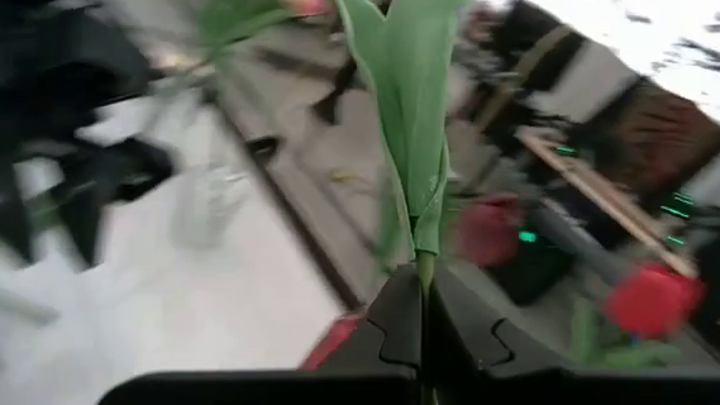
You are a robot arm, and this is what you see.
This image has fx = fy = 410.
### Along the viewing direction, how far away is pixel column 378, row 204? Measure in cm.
276.3

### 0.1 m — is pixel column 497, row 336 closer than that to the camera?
Yes.

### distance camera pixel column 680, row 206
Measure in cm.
269.6

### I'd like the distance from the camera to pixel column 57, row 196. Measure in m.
0.283

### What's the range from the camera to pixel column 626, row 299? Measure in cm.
24.7

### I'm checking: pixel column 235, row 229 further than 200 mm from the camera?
Yes.

